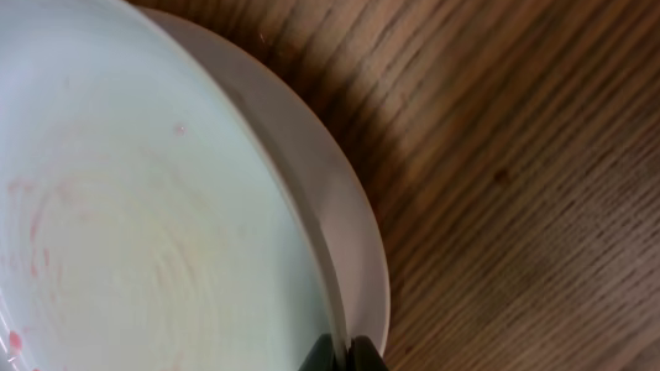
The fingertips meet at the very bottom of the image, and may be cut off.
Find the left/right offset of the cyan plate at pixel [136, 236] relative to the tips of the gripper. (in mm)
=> 71 mm left.
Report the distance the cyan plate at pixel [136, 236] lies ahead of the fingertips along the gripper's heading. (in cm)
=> About 4.9 cm.
